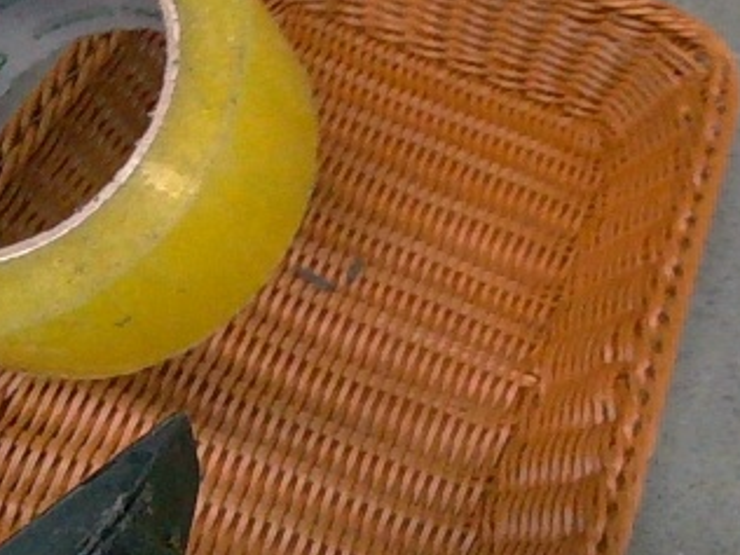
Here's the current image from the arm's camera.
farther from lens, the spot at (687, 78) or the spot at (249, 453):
the spot at (687, 78)
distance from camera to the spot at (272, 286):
373 millimeters
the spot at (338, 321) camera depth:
370 millimeters
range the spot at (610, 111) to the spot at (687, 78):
43 millimeters
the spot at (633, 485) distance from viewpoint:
293 millimeters
